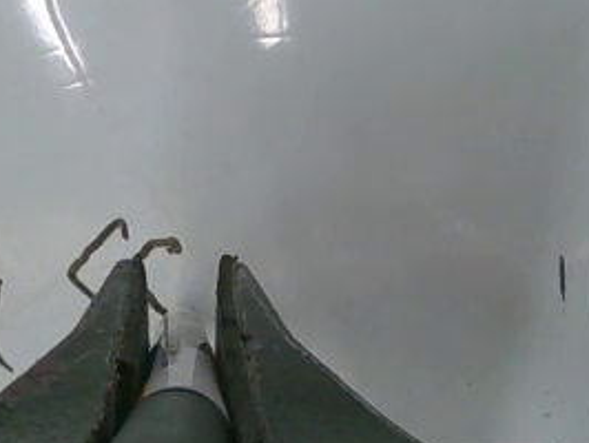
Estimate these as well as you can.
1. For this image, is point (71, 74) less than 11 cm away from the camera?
no
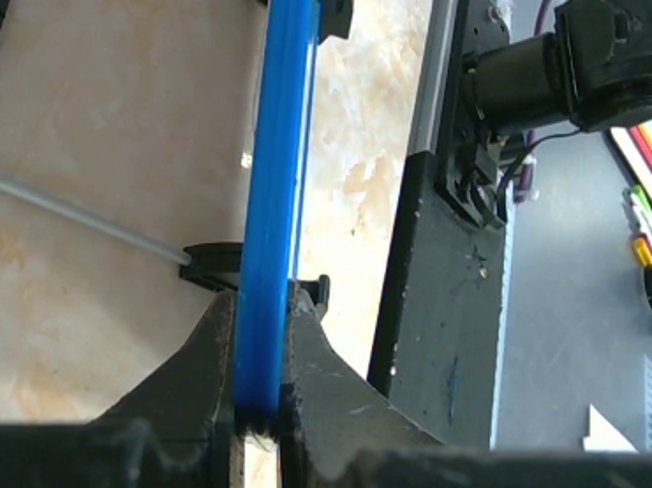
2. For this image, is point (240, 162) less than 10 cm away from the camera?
no
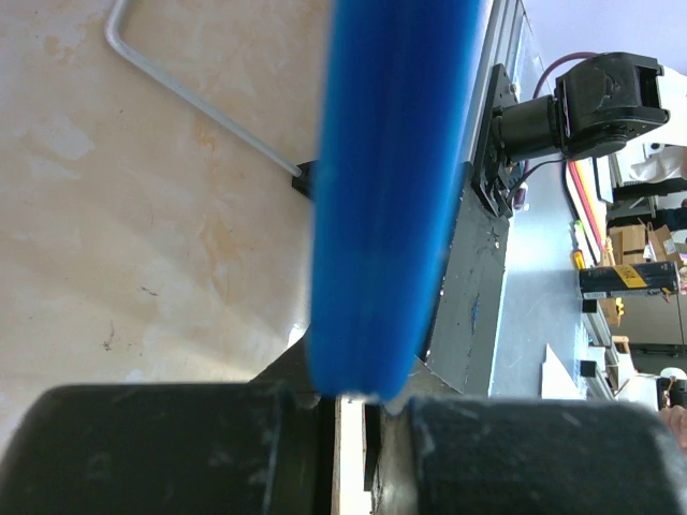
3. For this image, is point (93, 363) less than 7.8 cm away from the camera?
no
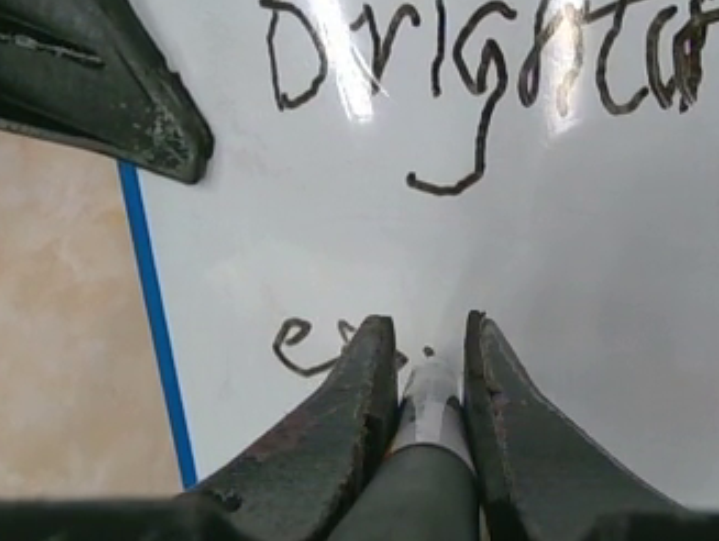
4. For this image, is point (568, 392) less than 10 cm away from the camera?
no
